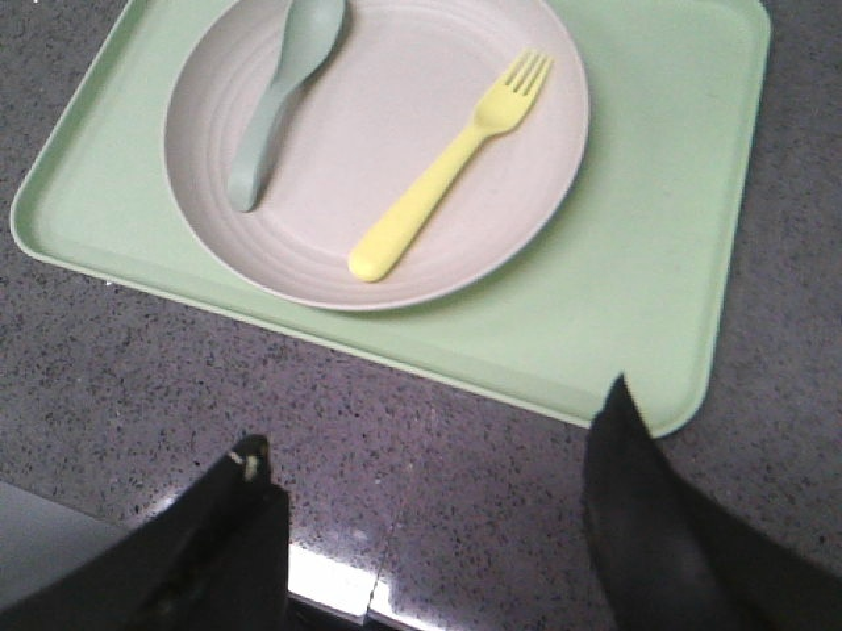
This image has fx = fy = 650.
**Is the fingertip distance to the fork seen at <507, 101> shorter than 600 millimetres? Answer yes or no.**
yes

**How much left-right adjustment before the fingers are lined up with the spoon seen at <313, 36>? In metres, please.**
left by 0.066 metres

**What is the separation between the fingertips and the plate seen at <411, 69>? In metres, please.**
0.315 metres

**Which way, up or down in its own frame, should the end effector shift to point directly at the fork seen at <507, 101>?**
up

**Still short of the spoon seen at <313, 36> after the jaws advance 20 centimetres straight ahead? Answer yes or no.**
yes

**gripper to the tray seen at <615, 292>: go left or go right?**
right

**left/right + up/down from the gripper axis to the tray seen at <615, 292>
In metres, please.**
right by 0.094 metres / down by 0.039 metres

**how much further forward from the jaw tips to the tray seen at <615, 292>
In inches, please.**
8.1 inches

